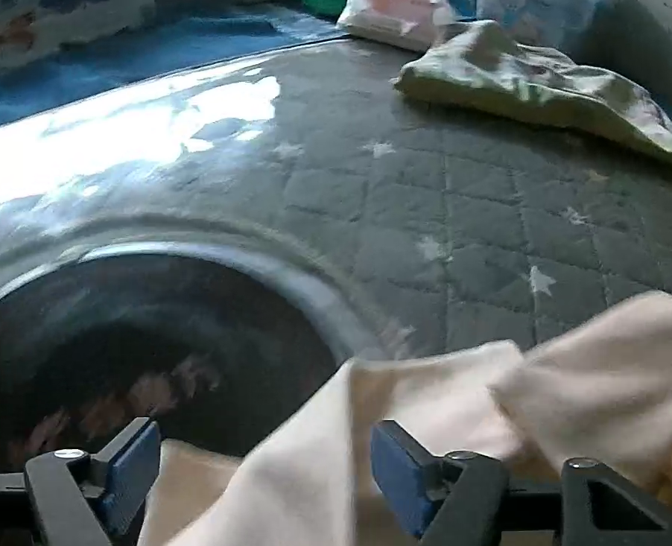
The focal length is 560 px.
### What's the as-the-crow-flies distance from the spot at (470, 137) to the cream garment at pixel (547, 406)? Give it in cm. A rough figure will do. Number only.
31

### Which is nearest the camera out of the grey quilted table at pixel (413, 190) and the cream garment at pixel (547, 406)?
cream garment

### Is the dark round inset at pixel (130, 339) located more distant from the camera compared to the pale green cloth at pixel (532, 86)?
nope

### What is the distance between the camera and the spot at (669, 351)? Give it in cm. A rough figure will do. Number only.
17

